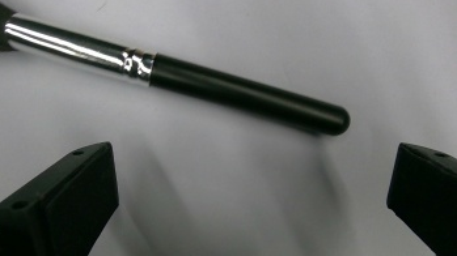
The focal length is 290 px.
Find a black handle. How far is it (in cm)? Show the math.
Position in the image: (316, 116)
Endpoints: (153, 69), (347, 125)
Span in the image = √((347 − 153)² + (125 − 69)²) = 202 px
Actual span ≈ 7.1 cm
Depth = focal length × actual span ÷ span in the image = 290 × 7.1 ÷ 202 = 10.2 cm
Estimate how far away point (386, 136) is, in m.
0.117
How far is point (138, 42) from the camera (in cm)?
10.5
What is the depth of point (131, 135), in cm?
10.6
